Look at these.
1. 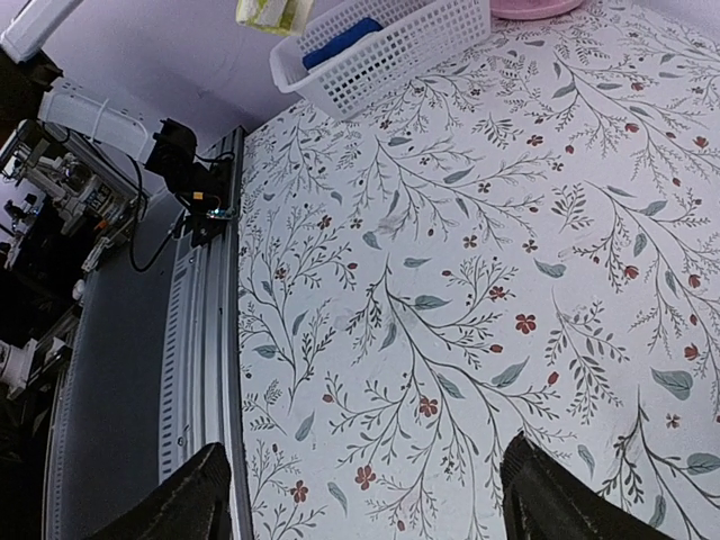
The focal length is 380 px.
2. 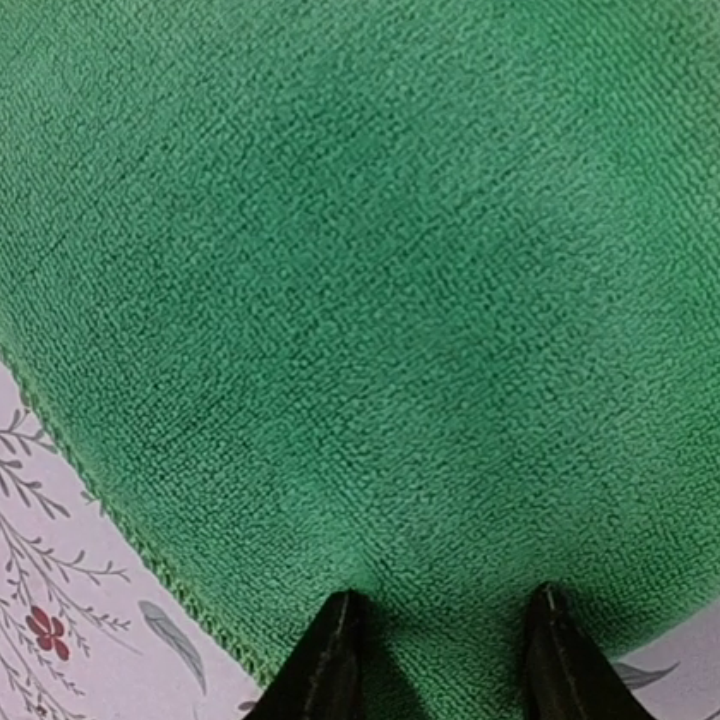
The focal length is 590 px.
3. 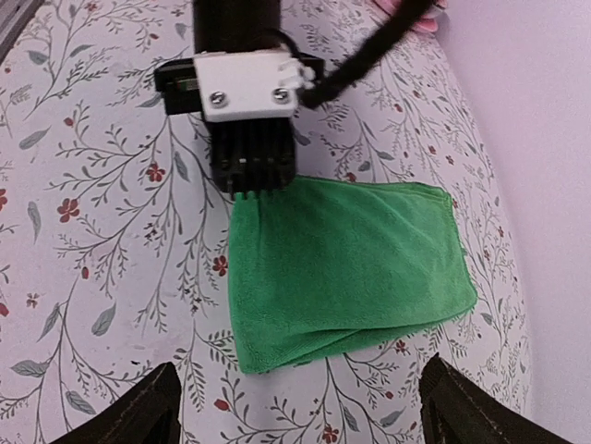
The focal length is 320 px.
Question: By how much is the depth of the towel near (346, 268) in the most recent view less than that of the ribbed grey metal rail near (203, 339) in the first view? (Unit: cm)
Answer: 17.2 cm

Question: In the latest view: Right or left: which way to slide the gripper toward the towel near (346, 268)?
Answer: right

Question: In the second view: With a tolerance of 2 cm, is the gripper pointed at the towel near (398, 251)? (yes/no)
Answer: no

